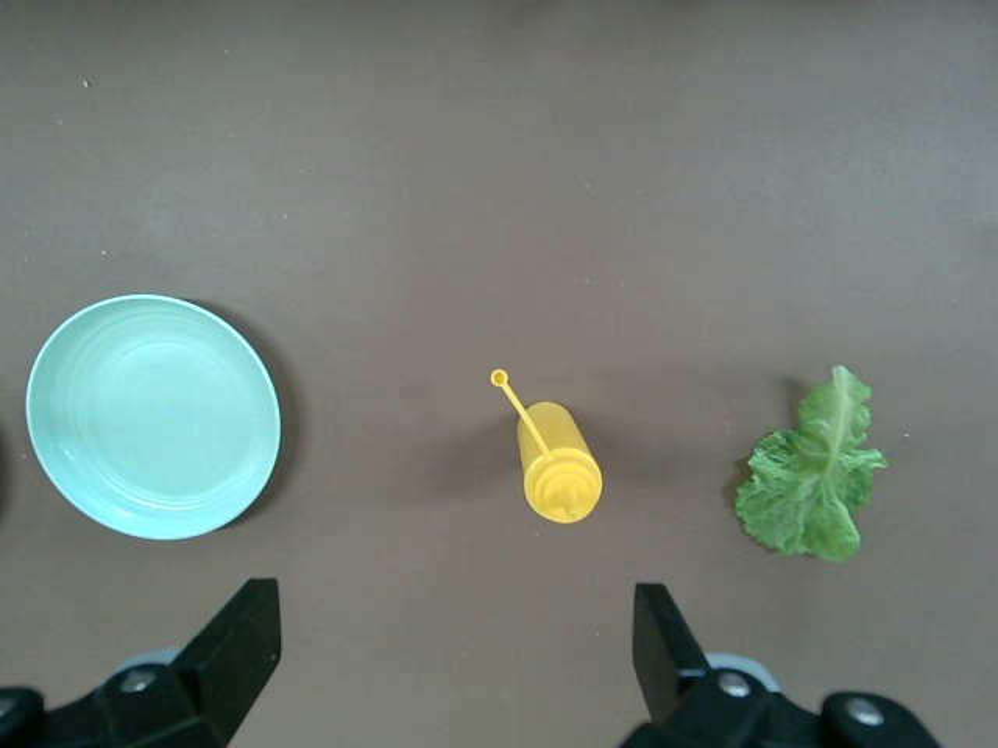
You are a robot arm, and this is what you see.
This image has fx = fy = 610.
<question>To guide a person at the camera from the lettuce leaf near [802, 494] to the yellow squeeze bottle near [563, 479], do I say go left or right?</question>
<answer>Left</answer>
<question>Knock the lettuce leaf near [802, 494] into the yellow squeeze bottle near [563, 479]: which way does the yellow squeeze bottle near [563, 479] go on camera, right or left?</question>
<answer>Left</answer>
